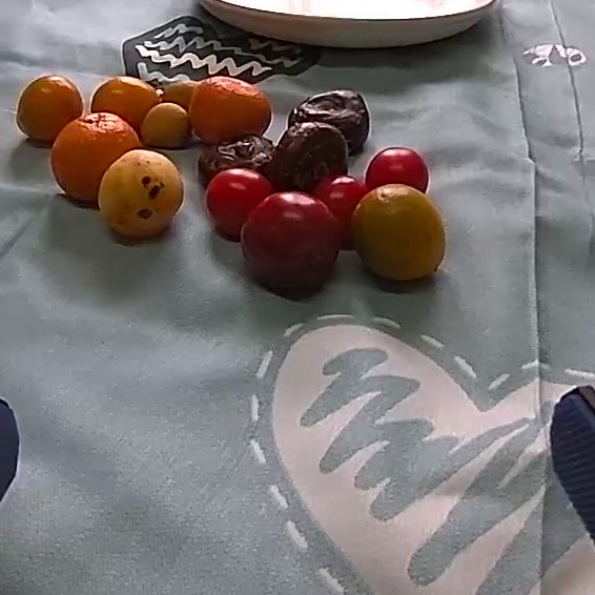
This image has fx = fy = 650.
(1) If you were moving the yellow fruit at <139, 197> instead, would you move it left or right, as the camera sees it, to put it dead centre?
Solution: right
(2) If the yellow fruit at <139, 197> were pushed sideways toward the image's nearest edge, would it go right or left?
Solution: left
